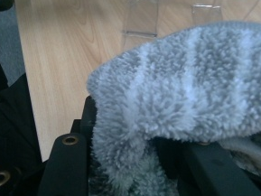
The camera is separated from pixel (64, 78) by 248 millimeters.
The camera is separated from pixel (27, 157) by 270 millimeters.
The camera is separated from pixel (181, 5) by 324 millimeters.
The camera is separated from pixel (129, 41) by 284 millimeters.
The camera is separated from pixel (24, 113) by 297 millimeters.
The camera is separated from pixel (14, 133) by 285 millimeters.
